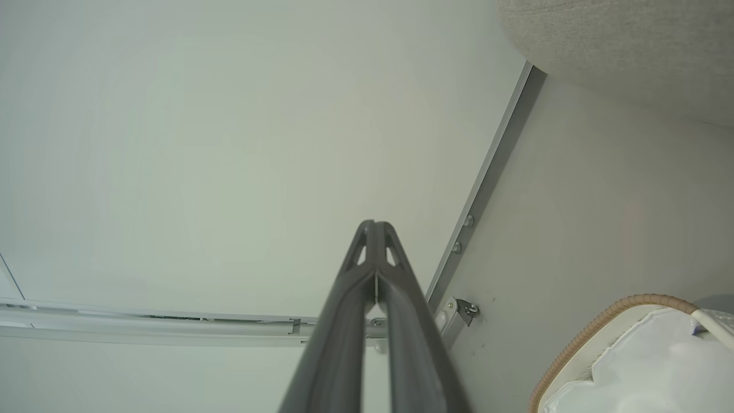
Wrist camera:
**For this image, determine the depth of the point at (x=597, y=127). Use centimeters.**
50 cm.

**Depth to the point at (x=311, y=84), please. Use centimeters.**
57 cm.

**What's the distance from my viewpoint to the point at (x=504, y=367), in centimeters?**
65 cm.

